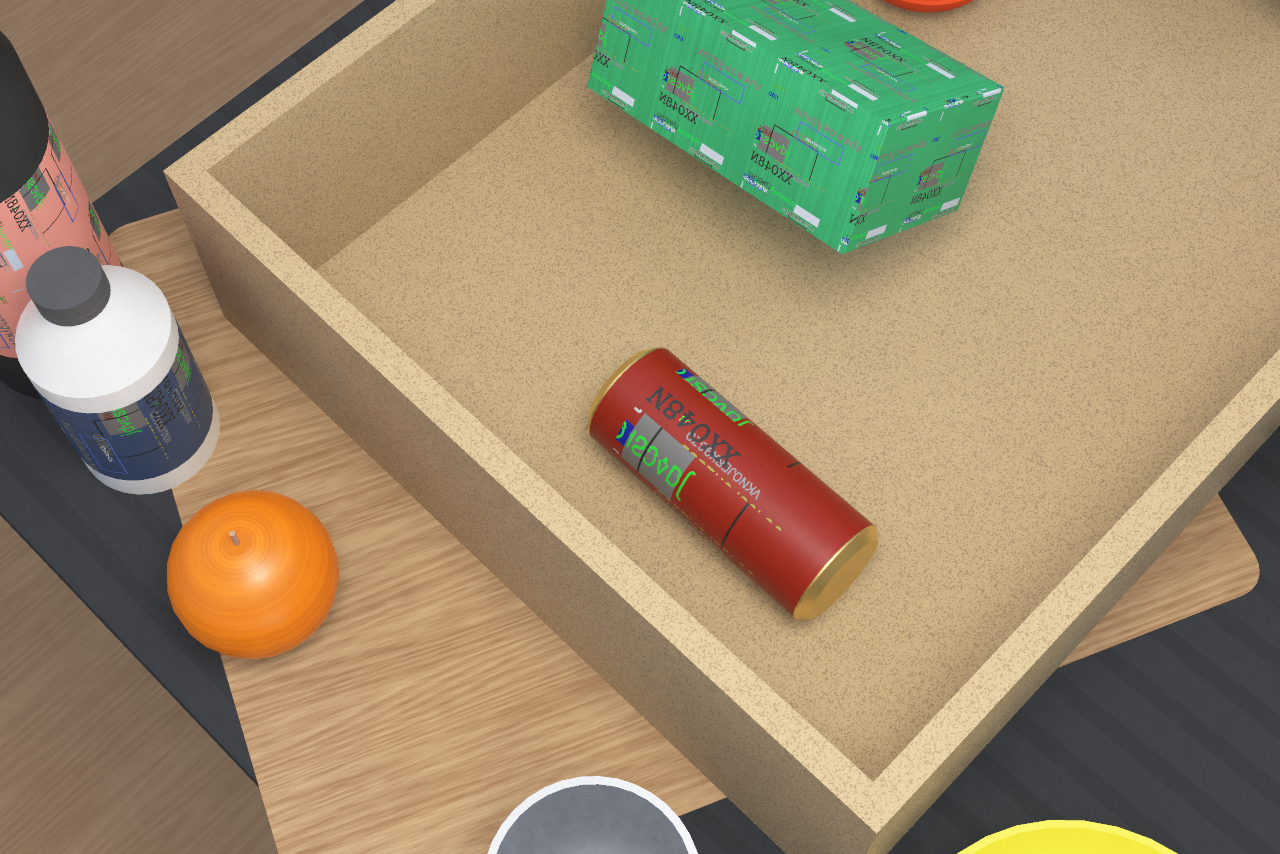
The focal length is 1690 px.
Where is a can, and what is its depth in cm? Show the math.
Position in the image: (732, 482)
Edges: (609, 379), (849, 584)
Span in pixels = sqrt((849 - 609)^2 + (584 - 379)^2) = 316 px
Real span ≈ 13.8 cm
Distance from the camera = focal length * real span / span in pixels = 1690 * 13.8 / 316 = 73.8 cm
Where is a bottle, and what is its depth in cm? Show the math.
Position in the image: (115, 372)
Edges: (49, 409), (178, 326)
Span in pixels = sqrt((178 - 49)^2 + (409 - 326)^2) = 153 px
Real span ≈ 6.4 cm
Distance from the camera = focal length * real span / span in pixels = 1690 * 6.4 / 153 = 70.7 cm
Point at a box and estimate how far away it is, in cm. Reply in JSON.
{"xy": [803, 107], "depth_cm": 71.4}
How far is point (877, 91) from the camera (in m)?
0.71
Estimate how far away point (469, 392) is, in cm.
80.0
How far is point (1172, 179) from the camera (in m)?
0.86
